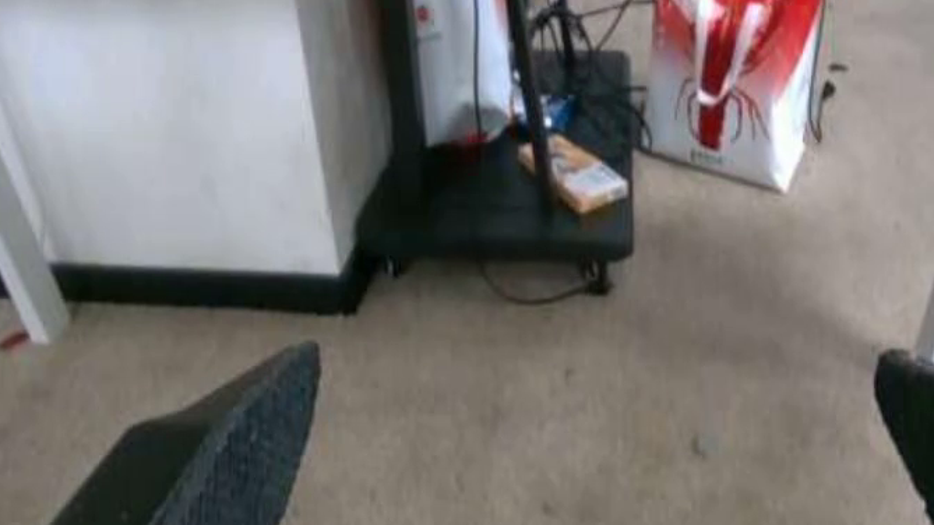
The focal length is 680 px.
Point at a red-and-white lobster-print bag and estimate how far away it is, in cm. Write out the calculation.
Location: (737, 2)
Endpoints: (653, 46), (813, 69)
Span in the image = √((813 − 653)² + (69 − 46)²) = 162 px
Actual span ≈ 28.0 cm
Depth = focal length × actual span ÷ span in the image = 680 × 28.0 ÷ 162 = 117.5 cm
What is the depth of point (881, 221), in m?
1.156
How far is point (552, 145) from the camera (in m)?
1.127
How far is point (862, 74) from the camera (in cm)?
162.6
